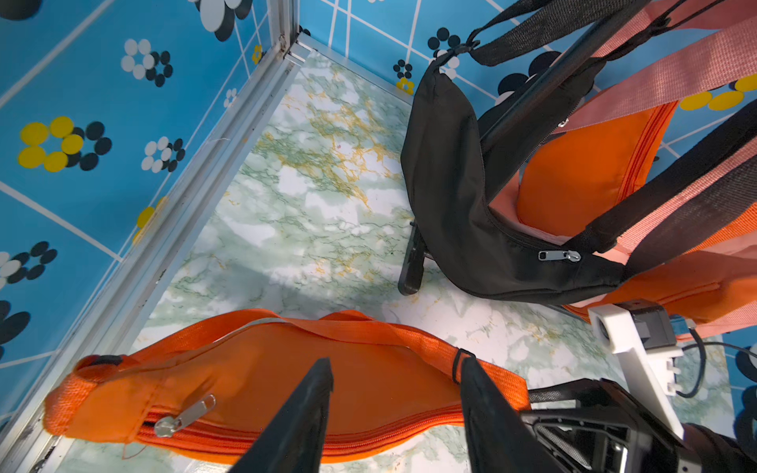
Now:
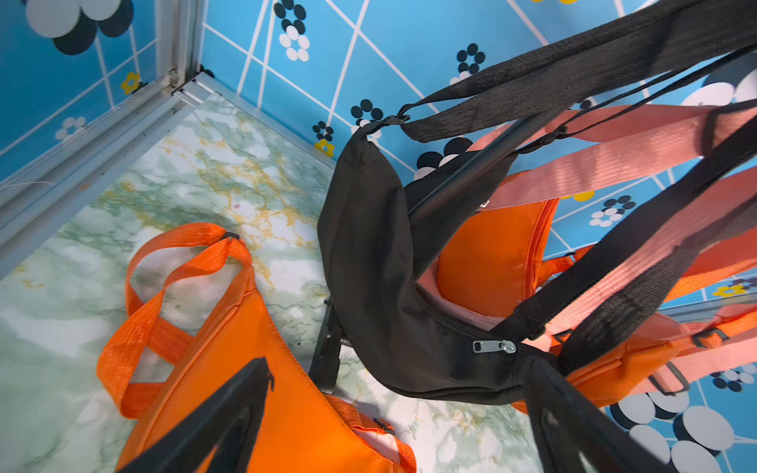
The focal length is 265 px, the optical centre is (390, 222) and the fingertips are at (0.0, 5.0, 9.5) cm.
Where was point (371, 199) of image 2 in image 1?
[446, 129]
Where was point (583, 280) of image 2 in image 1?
[663, 192]
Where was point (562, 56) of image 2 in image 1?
out of view
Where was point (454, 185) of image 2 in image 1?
[524, 106]
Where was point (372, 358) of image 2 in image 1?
[449, 266]
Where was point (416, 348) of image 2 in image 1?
[486, 256]
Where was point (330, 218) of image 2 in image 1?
[410, 151]
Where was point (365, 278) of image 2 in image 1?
[441, 199]
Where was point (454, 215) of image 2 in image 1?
[528, 138]
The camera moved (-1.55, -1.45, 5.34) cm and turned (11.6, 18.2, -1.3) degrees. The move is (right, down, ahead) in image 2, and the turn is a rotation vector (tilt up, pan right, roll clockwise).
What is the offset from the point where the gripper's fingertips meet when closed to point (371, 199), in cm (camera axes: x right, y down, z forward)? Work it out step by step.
Match in image 1: (446, 129)
Lens distortion: small, but non-square pixels can throw off triangulation
Depth by eye ≈ 27.9 cm
Right of the camera = (x - centre x) * depth / focal length = (371 - 390) * 27.9 / 265 = -2.0 cm
Down from the camera = (y - centre y) * depth / focal length = (199 - 222) * 27.9 / 265 = -2.4 cm
From the fingertips = (right, down, depth) - fingertips = (-2.0, -2.4, 27.9) - (0.0, 5.0, 9.5) = (-2.0, -7.4, 18.4) cm
Between the fingers? no
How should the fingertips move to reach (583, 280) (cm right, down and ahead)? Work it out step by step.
Match in image 1: (663, 192)
Lens distortion: small
Corrected for the turn = (663, 192) rotated by (-11.6, -18.2, 1.3) degrees = (529, 251)
Shift in x = 529 - 583 = -54 px
Pixels from centre = 529 - 390 = 139 px
Depth = (focal length * move right - pixels from centre * move ahead) / shift = (265 * (-1.55) - 139 * 5.34) / (-54) = (-410.75 - 742.26) / (-54) = -1153.01 / (-54) = 21.4 cm
Right of the camera ≈ 15.6 cm
Down from the camera ≈ 4.4 cm
From the fingertips = (right, down, depth) - fingertips = (15.6, 4.4, 21.4) - (0.0, 5.0, 9.5) = (15.6, -0.6, 11.9) cm
Between the fingers? no
